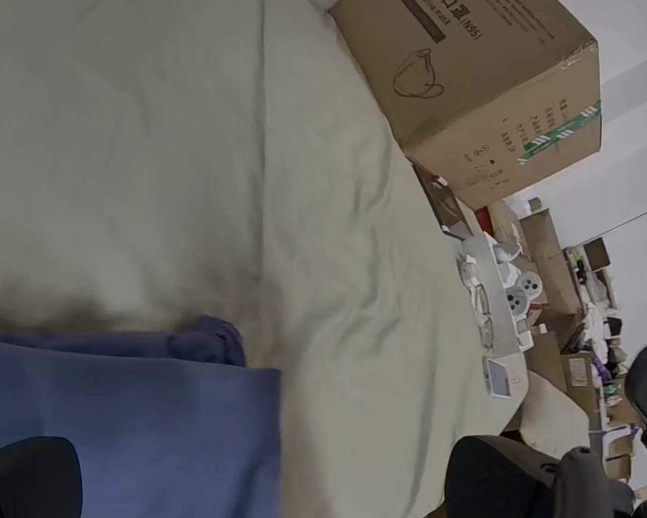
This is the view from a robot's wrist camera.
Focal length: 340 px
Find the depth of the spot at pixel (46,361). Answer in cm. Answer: Approx. 11.3 cm.
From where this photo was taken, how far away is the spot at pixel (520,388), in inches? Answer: Approx. 31.0 in.
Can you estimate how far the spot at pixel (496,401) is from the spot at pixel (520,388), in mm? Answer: Approx. 258 mm.
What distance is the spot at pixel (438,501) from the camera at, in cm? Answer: Approx. 35.3 cm.
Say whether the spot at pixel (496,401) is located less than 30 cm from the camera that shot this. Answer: Nope.
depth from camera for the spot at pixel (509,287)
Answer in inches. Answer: Approx. 28.5 in.
